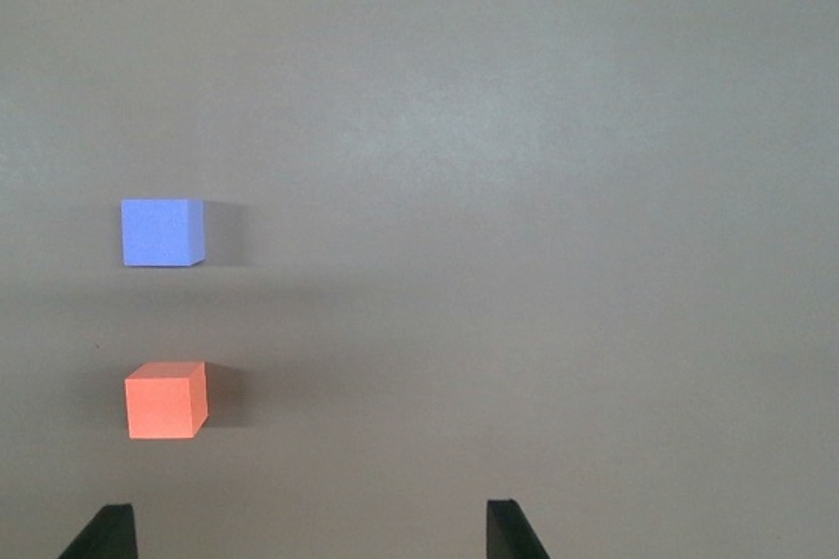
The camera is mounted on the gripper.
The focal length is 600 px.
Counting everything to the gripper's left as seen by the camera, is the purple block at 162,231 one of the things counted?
yes
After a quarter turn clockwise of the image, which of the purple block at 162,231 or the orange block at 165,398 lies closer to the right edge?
the purple block
